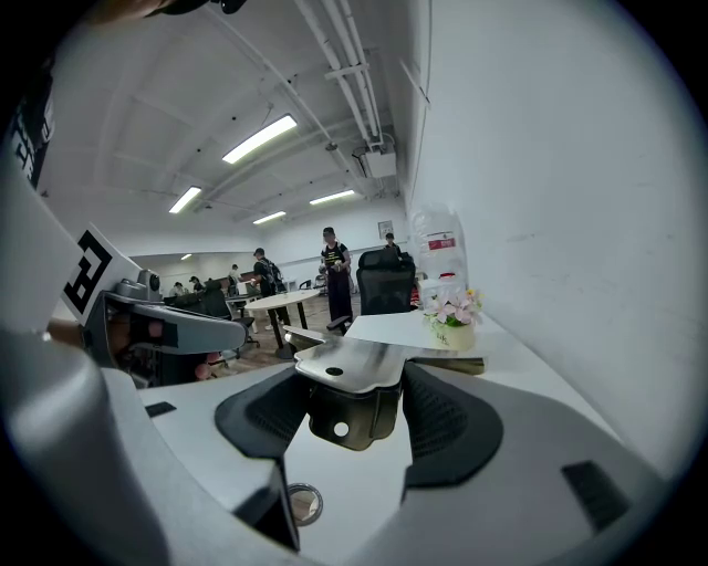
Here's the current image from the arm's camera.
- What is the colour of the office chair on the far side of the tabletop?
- Black
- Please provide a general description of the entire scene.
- A gripper with black textured fingers holds a shiny metal piece above a white tabletop, on which a small pot of flowers stands beside a white wall. Beyond it is a large room with tables, chairs and several people. Bright rectangular lights and exposed white pipes run along the ceiling.
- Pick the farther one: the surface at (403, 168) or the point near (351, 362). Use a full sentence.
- Of the surface at (403, 168) and the point near (351, 362), the one farther from the camera is the surface at (403, 168).
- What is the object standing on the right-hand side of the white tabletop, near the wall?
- It is a small pale pot holding an arrangement of flowers.
